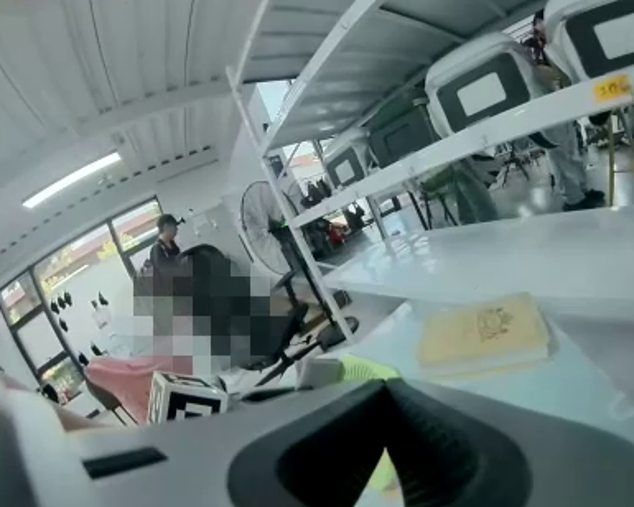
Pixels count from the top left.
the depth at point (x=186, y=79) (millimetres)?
2314 mm
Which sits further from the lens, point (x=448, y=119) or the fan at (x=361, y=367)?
Point (x=448, y=119)
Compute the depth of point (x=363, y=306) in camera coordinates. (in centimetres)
243 cm
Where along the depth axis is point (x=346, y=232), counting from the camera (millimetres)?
4575 mm
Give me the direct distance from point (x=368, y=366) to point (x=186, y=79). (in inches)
125 in
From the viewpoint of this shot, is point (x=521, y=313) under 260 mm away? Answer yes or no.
No
